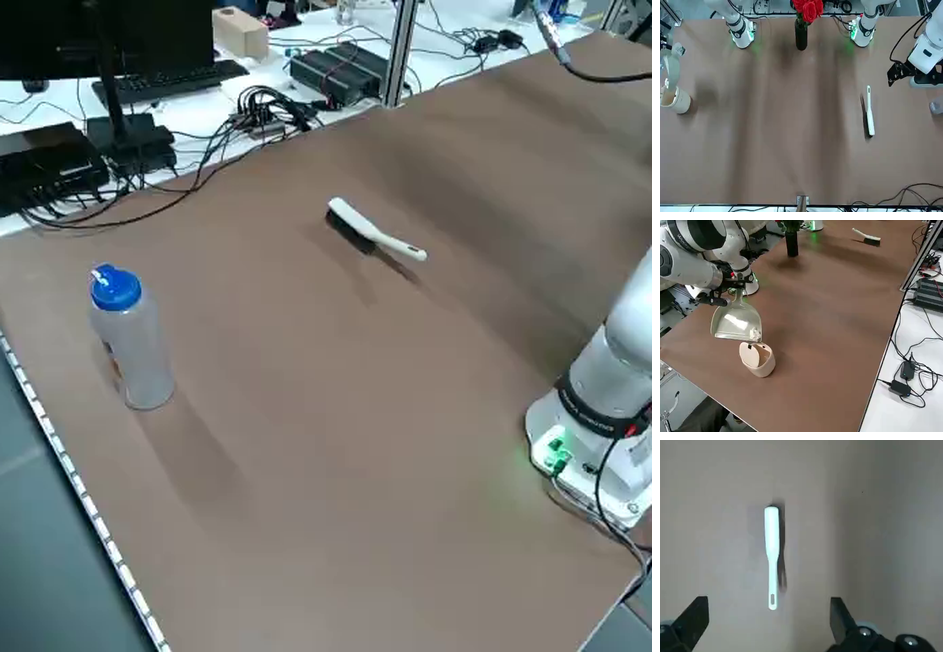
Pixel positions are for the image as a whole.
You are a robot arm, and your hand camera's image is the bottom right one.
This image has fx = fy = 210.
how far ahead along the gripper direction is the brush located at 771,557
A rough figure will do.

40 centimeters.

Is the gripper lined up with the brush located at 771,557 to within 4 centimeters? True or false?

False.

